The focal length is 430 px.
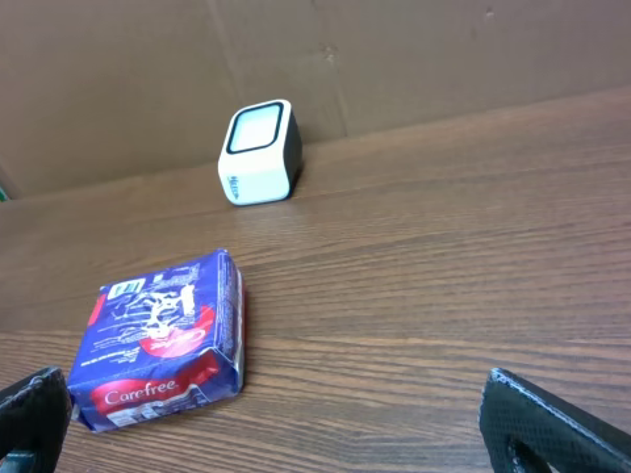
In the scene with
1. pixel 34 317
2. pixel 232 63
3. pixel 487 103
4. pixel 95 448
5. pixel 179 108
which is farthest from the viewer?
pixel 179 108

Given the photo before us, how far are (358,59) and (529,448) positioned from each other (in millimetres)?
565

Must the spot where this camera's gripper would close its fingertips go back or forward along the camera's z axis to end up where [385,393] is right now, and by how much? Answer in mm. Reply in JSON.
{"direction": "forward", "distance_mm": 186}

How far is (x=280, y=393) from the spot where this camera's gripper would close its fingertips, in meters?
0.219

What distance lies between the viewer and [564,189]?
40.2cm

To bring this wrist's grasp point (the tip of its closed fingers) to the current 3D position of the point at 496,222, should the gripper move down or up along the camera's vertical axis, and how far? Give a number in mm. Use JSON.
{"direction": "up", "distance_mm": 47}

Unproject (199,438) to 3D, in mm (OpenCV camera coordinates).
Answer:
(-80, 138, 285)

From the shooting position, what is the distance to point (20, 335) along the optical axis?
446 millimetres

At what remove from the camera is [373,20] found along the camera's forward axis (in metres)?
0.542

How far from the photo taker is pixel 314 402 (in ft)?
0.940

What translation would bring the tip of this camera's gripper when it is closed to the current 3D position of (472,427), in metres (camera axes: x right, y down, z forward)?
(0.098, 0.073, 0.155)

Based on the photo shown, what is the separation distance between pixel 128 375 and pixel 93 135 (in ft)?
2.097

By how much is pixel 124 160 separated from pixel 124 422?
613mm

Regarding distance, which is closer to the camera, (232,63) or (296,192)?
(296,192)

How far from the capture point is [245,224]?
20.16 inches

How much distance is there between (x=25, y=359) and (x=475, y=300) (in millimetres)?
428

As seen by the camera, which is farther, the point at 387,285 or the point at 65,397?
the point at 387,285

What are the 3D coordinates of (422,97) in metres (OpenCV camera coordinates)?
(0.142, -0.186, 0.587)

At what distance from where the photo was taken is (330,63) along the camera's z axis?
58.7 cm

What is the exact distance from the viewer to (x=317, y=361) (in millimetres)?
314

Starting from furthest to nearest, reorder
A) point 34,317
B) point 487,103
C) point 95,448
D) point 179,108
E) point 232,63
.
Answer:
point 179,108 > point 232,63 > point 487,103 > point 34,317 > point 95,448

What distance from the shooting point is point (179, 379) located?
0.903ft

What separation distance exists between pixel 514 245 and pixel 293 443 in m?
0.233

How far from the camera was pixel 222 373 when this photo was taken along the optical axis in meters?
0.286

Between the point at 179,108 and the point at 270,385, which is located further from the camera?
the point at 179,108

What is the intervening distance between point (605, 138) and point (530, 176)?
0.298 feet

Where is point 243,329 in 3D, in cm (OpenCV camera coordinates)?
(-6.2, 7.9, 35.8)
